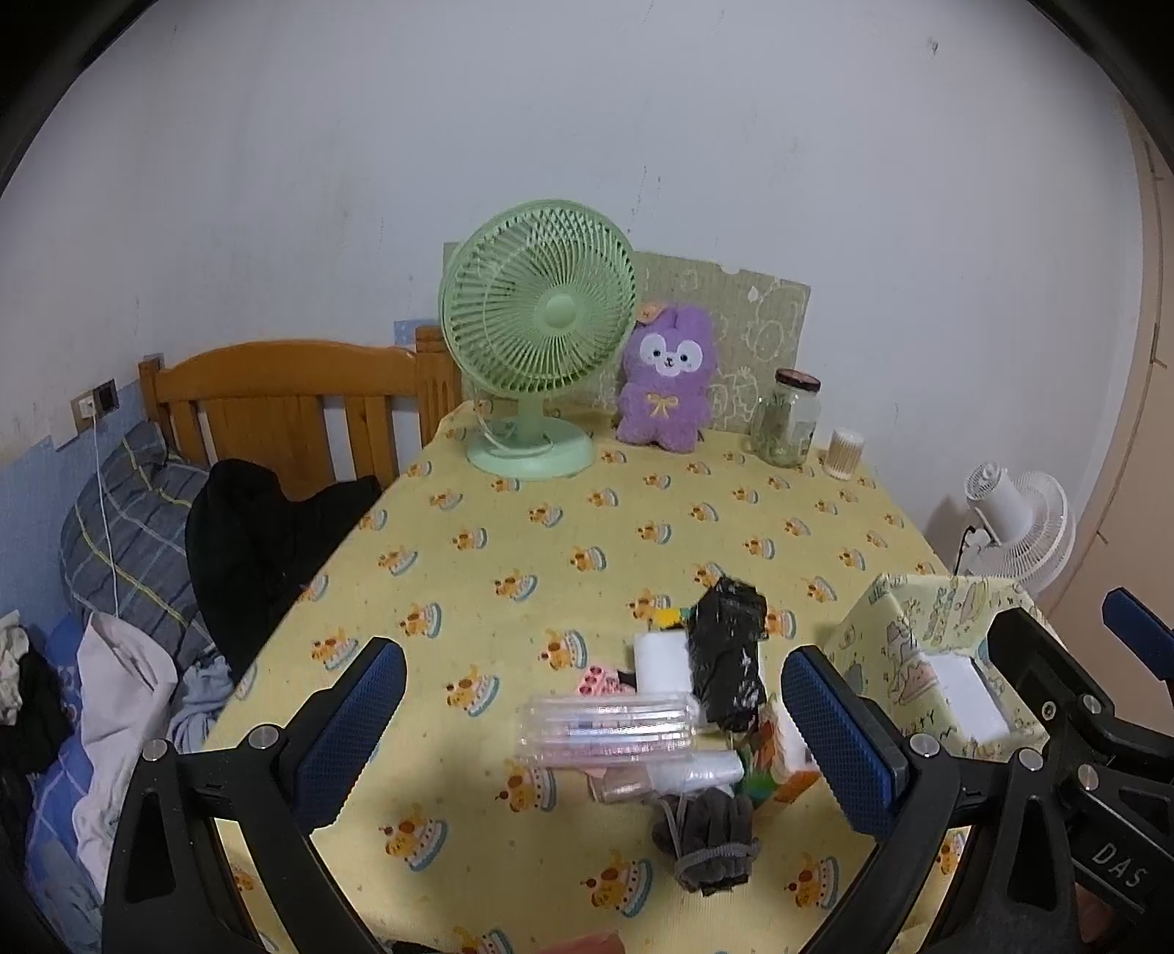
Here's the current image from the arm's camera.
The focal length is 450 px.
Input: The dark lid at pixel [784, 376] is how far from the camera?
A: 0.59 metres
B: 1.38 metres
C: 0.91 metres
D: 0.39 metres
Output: A
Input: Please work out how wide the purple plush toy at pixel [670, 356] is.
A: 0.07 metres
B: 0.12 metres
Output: B
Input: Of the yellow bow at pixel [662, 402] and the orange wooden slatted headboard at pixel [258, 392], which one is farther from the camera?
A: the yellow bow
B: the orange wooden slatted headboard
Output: B
